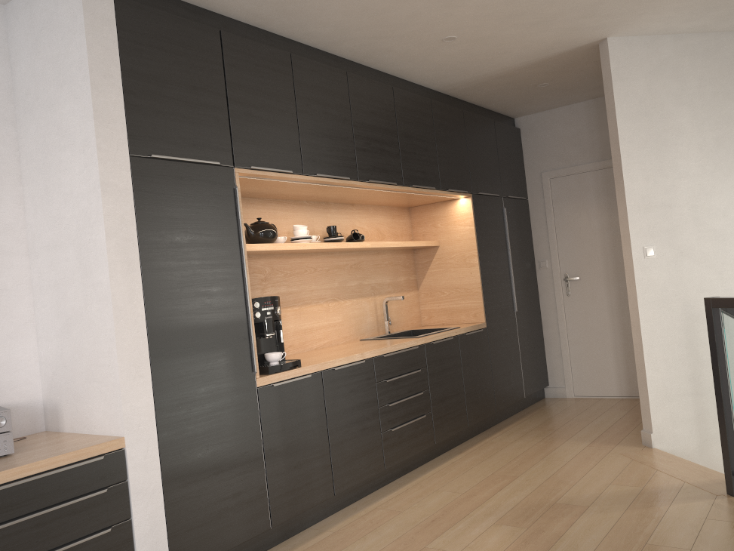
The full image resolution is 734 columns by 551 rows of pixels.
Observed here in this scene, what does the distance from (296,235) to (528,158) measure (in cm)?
305

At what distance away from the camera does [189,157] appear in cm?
308

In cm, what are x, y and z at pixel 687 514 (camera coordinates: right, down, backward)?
(153, 114, -321)

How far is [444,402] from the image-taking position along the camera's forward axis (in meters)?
4.76

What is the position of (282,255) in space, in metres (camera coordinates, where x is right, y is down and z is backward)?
(-0.56, -0.13, -4.40)

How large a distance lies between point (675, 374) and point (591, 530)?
5.51 feet

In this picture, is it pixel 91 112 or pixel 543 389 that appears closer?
pixel 91 112

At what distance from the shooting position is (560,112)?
6209 mm

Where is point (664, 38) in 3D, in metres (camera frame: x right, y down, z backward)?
(1.98, -1.58, -4.47)

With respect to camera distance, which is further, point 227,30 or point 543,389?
point 543,389

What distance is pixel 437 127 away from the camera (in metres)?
5.06

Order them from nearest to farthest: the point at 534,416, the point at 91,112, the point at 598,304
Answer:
the point at 91,112, the point at 534,416, the point at 598,304

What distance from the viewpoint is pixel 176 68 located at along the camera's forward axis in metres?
3.06

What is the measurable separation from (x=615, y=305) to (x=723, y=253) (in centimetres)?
158

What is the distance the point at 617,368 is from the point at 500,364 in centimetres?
123

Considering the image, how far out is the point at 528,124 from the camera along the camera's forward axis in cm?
639

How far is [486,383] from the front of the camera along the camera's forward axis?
532cm

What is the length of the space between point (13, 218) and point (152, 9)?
44.2 inches

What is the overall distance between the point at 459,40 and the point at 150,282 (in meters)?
2.48

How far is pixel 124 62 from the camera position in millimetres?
2836

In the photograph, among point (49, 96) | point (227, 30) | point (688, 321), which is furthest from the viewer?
point (688, 321)

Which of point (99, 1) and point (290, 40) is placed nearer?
point (99, 1)

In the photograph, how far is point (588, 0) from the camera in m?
3.74
